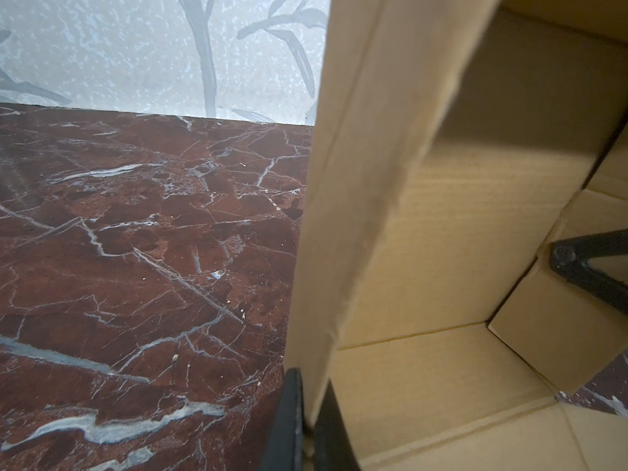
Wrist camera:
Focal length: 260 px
Along the camera's viewing axis, pixel 92,345 is 0.203 m out.
Pixel 177,208 sits 0.323 m from the camera.
The 3D distance between pixel 139,104 and pixel 92,345 comes to 0.465 m.
In the comparison between pixel 73,123 and pixel 610,321, the closer to the camera is pixel 610,321.
Seen from the camera, pixel 139,104 lies at a depth of 0.504 m.
Of the two, pixel 198,303 and pixel 162,436, the one nearest the camera is pixel 162,436.
The straight-line distance between pixel 198,303 and pixel 162,436 is 0.094 m.
